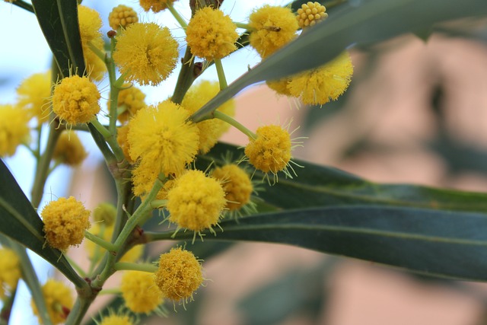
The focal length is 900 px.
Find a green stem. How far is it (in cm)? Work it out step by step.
Pixel: (125, 235)
Opposite edges: (94, 287), (160, 180)
Span in pixels = sqrt((160 - 94)^2 + (287 - 180)^2) = 126 px
Physical span ≈ 2.2 cm
Depth = focal length * physical span / span in pixels = 900 * 2.2 / 126 = 15.7 cm
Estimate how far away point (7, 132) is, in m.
0.200
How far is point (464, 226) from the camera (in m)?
0.173
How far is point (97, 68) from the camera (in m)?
0.179
